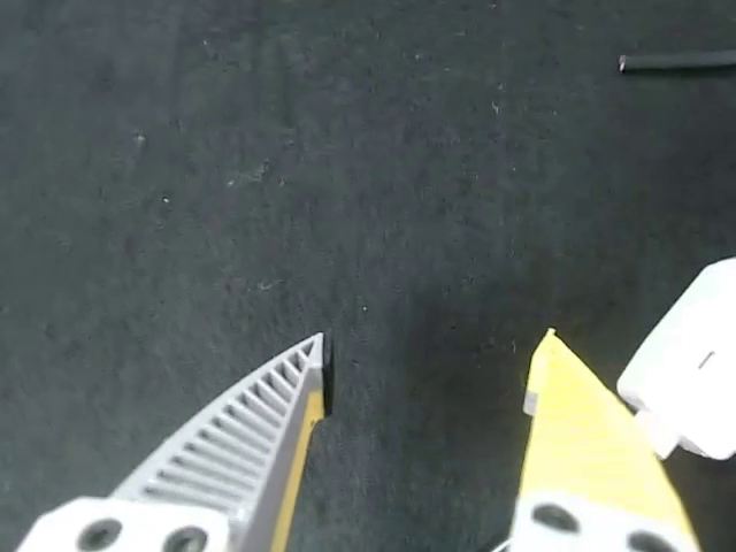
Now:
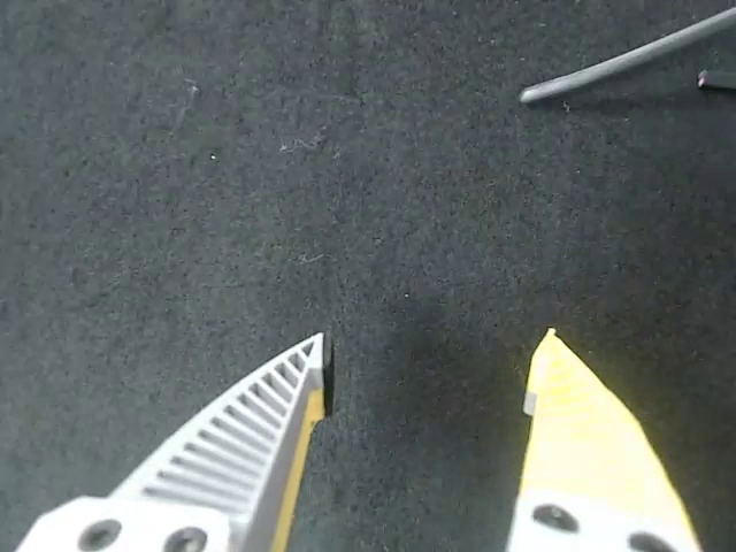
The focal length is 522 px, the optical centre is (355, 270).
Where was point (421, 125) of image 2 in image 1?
[358, 145]
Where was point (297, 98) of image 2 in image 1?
[238, 135]
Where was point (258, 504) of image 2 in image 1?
on the gripper
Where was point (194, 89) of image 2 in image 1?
[140, 138]
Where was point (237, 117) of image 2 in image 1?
[184, 160]
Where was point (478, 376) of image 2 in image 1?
[442, 378]
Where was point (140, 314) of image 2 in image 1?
[113, 359]
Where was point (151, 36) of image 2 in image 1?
[94, 92]
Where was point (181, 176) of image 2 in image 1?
[137, 222]
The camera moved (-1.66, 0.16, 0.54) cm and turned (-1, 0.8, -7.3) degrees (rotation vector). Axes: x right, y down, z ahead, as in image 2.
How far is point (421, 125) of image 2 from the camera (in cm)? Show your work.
Match in image 1: (358, 145)
Lens distortion: small
With the camera's turn undone = (358, 145) rotated by (1, -0.8, 7.3) degrees = (367, 136)
Disparity in x = 367 − 421 = -54 px
Pixels from centre = 367 − 355 = 12 px
Depth = (focal length × move right − pixels from centre × move ahead) ÷ disparity = (522 × (-1.66) − 12 × 0.54) ÷ (-54) = (-866.52 − 6.48) ÷ (-54) = -873 ÷ (-54) = 16.2 cm
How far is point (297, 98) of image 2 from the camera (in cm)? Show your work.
Match in image 1: (238, 135)
Lens distortion: small
With the camera's turn undone = (238, 135) rotated by (1, -0.8, 7.3) degrees = (249, 110)
Disparity in x = 249 − 297 = -48 px
Pixels from centre = 249 − 355 = -106 px
Depth = (focal length × move right − pixels from centre × move ahead) ÷ disparity = (522 × (-1.66) − (-106) × 0.54) ÷ (-48) = (-866.52 − (-57.24)) ÷ (-48) = -809.28 ÷ (-48) = 16.9 cm
